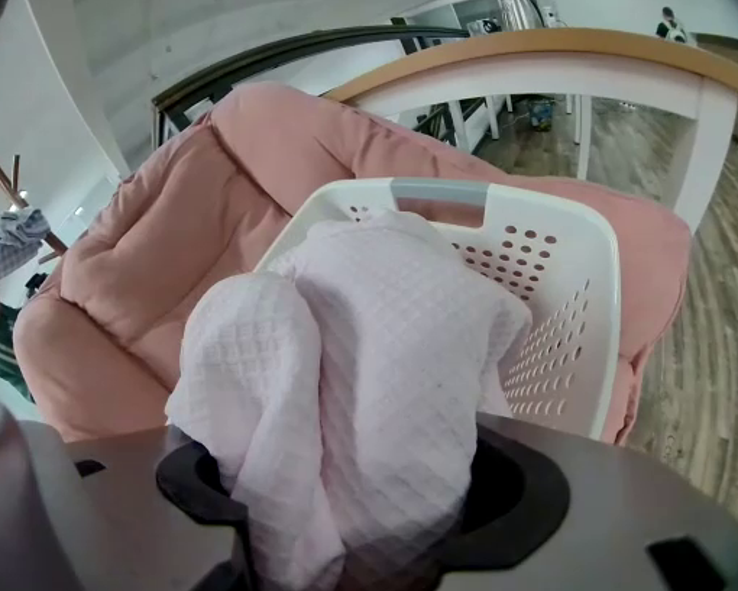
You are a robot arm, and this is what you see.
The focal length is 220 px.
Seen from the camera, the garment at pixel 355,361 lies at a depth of 0.07 m.
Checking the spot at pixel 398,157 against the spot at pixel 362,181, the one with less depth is the spot at pixel 362,181.
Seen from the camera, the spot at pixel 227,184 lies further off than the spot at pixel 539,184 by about 0.11 m.
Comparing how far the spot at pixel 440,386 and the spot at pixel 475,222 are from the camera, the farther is the spot at pixel 475,222.
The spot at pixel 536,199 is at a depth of 0.12 m.
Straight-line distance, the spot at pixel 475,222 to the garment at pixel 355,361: 0.16 m.
